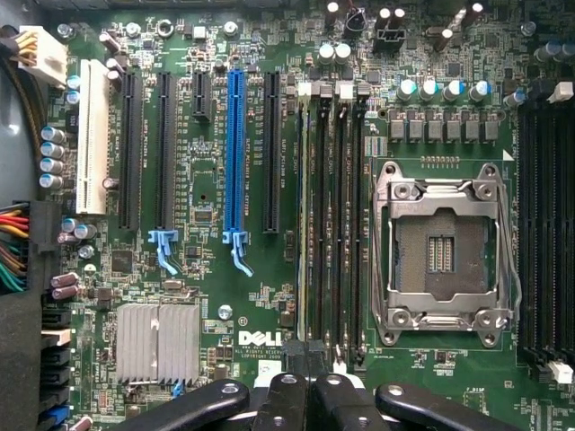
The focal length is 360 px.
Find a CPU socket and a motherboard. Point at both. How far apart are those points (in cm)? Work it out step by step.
CPU socket: at (440, 269), depth ≈ 20.0 cm
Motherboard: at (334, 174), depth ≈ 20.5 cm
Gap across the image ≈ 8.1 cm
Depth gap = 20.5 − 20.0 = 0.5 cm
Total distance = √(gap across the image² + depth gap²) = √(8.1² + 0.5²) = 8.1 cm
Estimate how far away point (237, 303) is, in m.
0.206
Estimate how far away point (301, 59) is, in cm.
20.9
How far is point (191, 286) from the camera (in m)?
0.207
